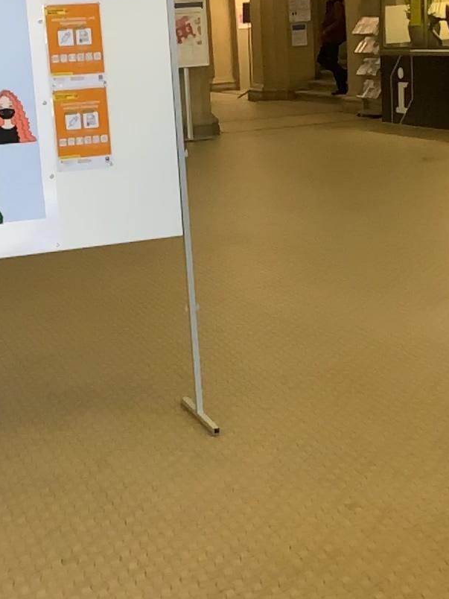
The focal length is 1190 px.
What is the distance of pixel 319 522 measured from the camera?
11.9ft

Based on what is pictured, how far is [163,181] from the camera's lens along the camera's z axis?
441cm

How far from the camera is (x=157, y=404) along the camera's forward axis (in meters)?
4.71

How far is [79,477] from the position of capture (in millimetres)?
4087

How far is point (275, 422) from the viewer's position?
4.47 metres

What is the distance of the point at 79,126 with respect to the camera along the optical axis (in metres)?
4.27

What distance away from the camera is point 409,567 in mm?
3326

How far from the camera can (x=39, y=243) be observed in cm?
424
